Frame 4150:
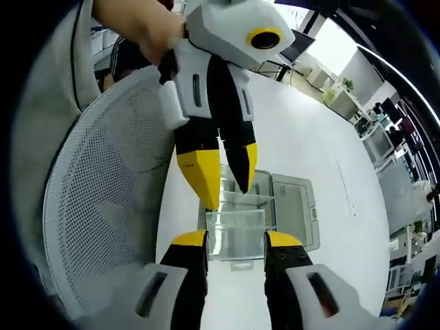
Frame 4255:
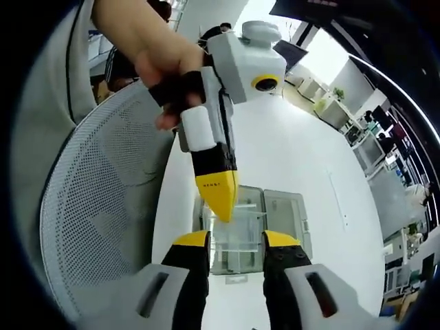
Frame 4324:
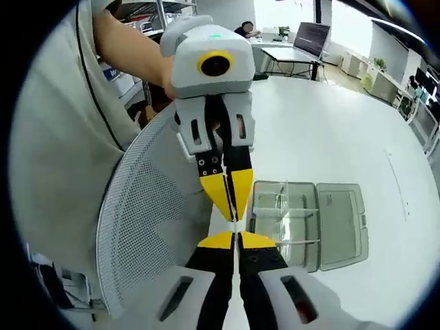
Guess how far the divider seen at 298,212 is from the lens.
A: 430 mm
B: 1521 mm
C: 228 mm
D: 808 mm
C: 228 mm
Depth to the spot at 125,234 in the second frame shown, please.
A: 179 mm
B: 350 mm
A: 179 mm
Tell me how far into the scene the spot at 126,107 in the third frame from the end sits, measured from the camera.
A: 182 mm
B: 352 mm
A: 182 mm
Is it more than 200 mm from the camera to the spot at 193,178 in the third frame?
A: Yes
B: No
A: Yes
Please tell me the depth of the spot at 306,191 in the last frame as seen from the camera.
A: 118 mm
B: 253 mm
B: 253 mm
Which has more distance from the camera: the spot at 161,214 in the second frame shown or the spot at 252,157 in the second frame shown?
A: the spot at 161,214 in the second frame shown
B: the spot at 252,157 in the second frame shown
B: the spot at 252,157 in the second frame shown
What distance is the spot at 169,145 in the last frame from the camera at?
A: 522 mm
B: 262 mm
B: 262 mm
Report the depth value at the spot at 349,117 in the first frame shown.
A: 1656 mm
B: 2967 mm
B: 2967 mm
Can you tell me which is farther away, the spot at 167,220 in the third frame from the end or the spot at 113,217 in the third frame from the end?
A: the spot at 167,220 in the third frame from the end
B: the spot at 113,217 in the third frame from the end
A: the spot at 167,220 in the third frame from the end
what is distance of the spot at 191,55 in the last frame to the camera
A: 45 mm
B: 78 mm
B: 78 mm
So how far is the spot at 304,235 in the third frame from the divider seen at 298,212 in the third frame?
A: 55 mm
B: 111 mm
A: 55 mm
